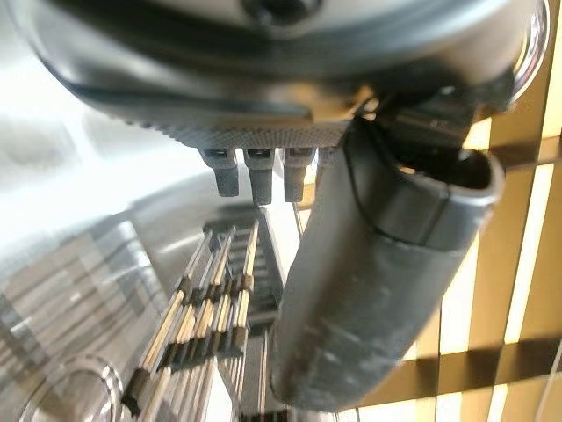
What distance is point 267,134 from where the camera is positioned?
0.239 feet

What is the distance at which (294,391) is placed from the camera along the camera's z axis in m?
0.073

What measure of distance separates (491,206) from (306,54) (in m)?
0.040

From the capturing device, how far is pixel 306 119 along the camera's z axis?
0.057 m

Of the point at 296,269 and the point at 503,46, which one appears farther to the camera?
the point at 296,269

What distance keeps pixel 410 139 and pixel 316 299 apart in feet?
0.126

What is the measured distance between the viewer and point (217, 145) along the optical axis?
0.276ft

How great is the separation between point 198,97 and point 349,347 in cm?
6.2

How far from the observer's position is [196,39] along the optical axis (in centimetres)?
4.3

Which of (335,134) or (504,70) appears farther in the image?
(335,134)

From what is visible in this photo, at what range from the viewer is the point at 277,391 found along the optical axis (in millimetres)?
79

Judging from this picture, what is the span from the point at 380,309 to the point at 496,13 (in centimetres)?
5.5

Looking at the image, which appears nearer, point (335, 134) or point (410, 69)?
point (410, 69)

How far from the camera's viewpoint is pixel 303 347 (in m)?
0.066

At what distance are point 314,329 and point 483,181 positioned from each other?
46 mm

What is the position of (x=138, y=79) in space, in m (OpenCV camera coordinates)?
(-0.028, -0.026, 0.048)

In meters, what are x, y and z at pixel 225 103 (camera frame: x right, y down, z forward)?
(-0.013, -0.024, 0.053)

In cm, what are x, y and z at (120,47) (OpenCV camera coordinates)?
(-2.8, -2.9, 4.4)

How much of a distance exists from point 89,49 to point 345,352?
77 mm

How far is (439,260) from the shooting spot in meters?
0.048

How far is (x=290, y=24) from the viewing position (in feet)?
0.136
